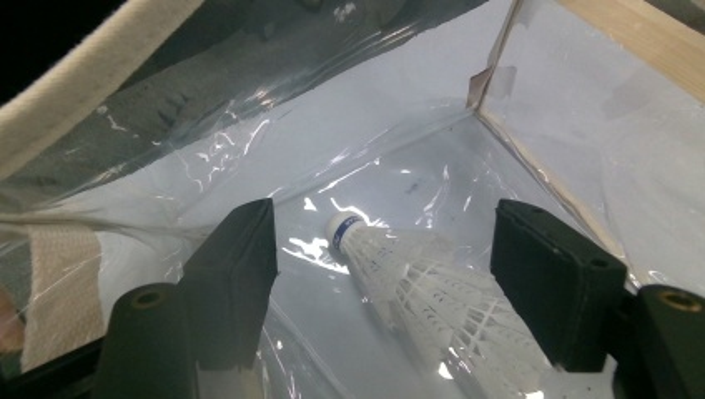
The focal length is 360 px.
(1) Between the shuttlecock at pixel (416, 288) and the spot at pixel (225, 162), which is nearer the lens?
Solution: The shuttlecock at pixel (416, 288) is nearer the lens.
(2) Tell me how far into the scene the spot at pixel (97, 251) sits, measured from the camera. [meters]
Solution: 0.117 m.
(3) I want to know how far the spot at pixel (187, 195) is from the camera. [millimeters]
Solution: 287 mm, roughly.
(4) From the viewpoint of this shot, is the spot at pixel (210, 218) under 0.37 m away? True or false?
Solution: true
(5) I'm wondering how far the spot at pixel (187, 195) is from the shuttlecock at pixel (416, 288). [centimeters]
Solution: Close to 19.1 cm.
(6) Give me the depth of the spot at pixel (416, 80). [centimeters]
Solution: The camera is 32.1 cm from the spot at pixel (416, 80).
